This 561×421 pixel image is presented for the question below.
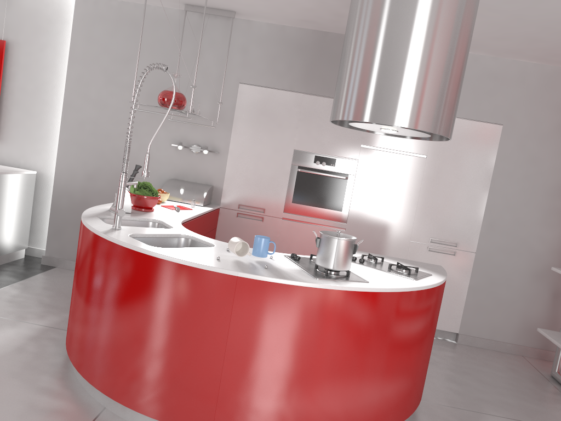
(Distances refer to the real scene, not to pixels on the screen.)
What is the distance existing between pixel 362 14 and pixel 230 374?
6.00 feet

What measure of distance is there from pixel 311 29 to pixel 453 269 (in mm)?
2548

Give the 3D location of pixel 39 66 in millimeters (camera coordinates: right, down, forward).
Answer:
(-2401, -1437, 4835)

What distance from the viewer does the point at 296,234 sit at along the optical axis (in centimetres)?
456

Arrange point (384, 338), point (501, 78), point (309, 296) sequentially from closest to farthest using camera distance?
point (309, 296) < point (384, 338) < point (501, 78)

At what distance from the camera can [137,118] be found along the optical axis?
4586 mm

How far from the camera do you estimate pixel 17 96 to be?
4.88 m

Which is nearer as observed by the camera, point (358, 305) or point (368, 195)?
point (358, 305)

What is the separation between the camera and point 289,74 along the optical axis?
4.43 metres

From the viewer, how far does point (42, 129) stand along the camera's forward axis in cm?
489

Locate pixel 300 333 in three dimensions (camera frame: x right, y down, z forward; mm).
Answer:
(91, 563, 2223)

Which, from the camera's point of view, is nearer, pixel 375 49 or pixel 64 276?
pixel 375 49

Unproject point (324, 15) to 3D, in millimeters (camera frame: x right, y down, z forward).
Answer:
(350, -1571, 3908)

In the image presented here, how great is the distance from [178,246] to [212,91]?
6.94ft

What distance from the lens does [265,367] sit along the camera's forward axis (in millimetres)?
2223

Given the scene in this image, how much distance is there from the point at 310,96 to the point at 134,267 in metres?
2.66

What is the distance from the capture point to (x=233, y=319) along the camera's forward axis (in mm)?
2199

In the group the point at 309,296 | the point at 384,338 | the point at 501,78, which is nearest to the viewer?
the point at 309,296

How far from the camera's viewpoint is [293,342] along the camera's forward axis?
2.22 m

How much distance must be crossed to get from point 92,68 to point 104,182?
108cm

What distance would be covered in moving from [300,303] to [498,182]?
9.63 ft

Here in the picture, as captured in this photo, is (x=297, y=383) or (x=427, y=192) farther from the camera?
(x=427, y=192)

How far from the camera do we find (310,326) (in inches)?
87.7
